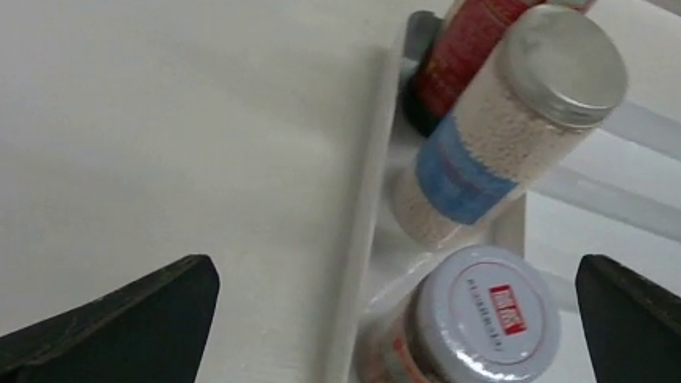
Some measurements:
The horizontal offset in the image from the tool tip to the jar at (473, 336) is 2.9 centimetres to the right.
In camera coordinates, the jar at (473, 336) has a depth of 24.7 centimetres.
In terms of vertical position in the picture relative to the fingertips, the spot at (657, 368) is further down.
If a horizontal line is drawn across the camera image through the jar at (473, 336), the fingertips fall above it.
